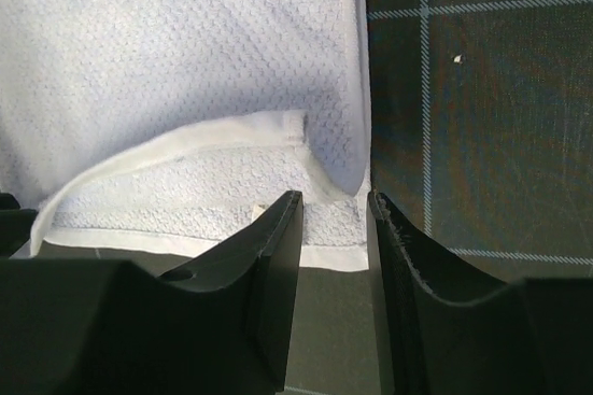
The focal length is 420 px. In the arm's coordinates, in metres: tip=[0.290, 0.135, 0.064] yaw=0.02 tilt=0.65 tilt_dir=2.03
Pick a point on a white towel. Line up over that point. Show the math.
White towel: at (156, 16)
Where the gripper would land: (364, 166)
Error right in the image ~ -0.104 m
Error up in the image ~ 0.063 m
Image right, in the arm's axes = (cos(yaw), sin(yaw)) = (cos(0.02), sin(0.02)) = (1.000, 0.020)
Image up, in the arm's axes = (-sin(yaw), cos(yaw)) = (-0.020, 1.000)
Move = error right * image right + error up * image up = -0.104 * (1.000, 0.020) + 0.063 * (-0.020, 1.000) = (-0.105, 0.061) m
Target = tip + move = (0.290, 0.135) + (-0.105, 0.061) = (0.185, 0.196) m
Length of the move = sqrt((-0.105)**2 + 0.061**2) = 0.121 m
Lined up already (within 0.02 m)? 0.121 >= 0.02, so no
